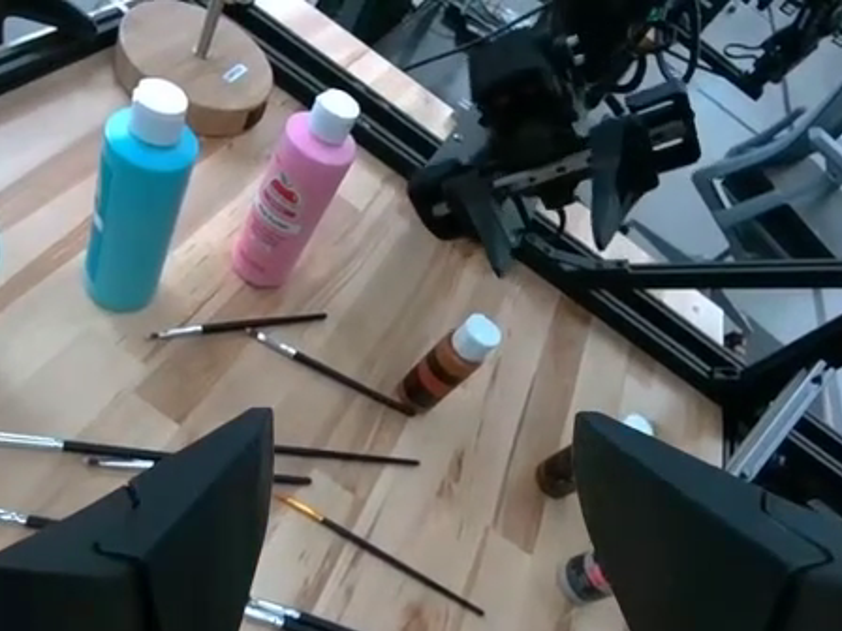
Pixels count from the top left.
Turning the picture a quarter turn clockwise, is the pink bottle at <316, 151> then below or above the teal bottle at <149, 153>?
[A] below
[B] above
[A]
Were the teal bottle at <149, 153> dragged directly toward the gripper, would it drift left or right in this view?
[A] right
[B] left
[A]
